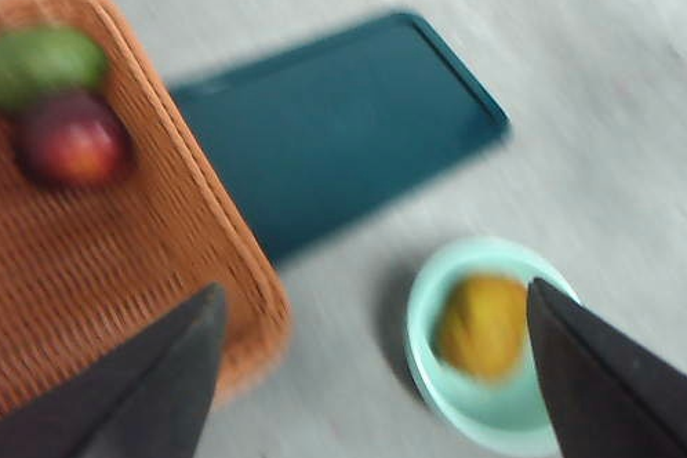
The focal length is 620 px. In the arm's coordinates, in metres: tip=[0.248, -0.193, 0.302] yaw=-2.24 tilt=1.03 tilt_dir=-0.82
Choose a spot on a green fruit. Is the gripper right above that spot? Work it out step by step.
Green fruit: at (39, 65)
Where the gripper would land: below the picture
Error right in the picture ~ -0.165 m
Error up in the picture ~ 0.221 m
Picture right, in the arm's axes = (cos(yaw), sin(yaw)) = (cos(-2.24), sin(-2.24)) = (-0.620, -0.784)
Picture up, in the arm's axes = (-sin(yaw), cos(yaw)) = (0.784, -0.620)
Move = error right * picture right + error up * picture up = -0.165 * (-0.620, -0.784) + 0.221 * (0.784, -0.620) = (0.276, -0.008) m
New position = tip + move = (0.248, -0.193) + (0.276, -0.008) = (0.524, -0.201) m
Distance to move = sqrt(0.276**2 + (-0.008)**2) = 0.276 m
Lined up (within 0.02 m)? 0.276 >= 0.02, so no
